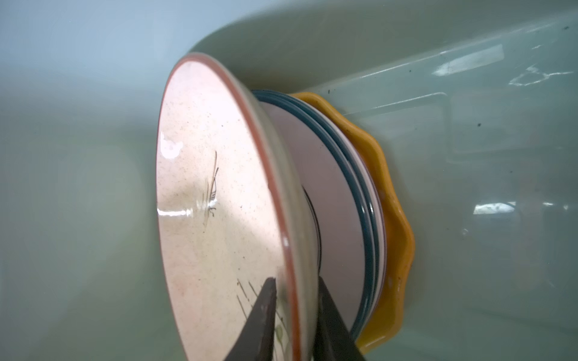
Q: Distance from the end of the fingers to the yellow scalloped plate at [397, 225], please. Tell me briefly.
A: Looks like 6.6 cm.
Q: Euclidean distance, fingertips → the cream ink-drawn plate at [212, 193]? Tell me briefly.
A: About 8.9 cm from the cream ink-drawn plate at [212, 193].
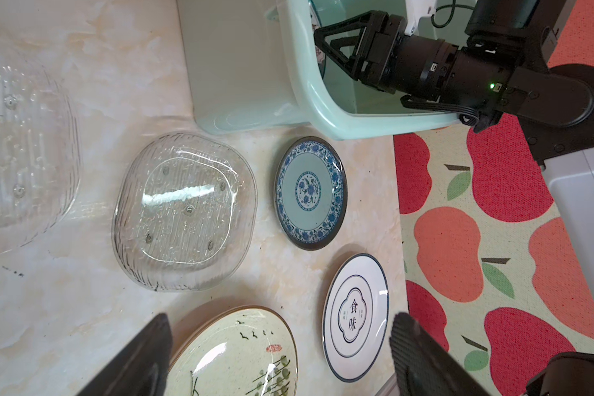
Q: Distance from the end of the fingers to the navy-ringed plate at [355, 317], please. Tell me briefly.
A: Looks like 43.9 cm.
Q: Euclidean distance, fingertips → the small teal plate at [311, 191]? Tell me briefly.
A: About 32.9 cm from the small teal plate at [311, 191].
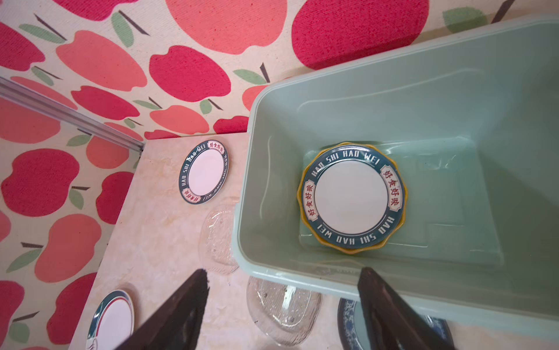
Q: Distance from the end of the fingers to the mint-green plastic bin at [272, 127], please. Tell me briefly.
A: Looks like 26.4 cm.
Q: Euclidean distance, fingertips → the yellow scalloped plate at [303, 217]? Tell me briefly.
A: About 29.5 cm from the yellow scalloped plate.
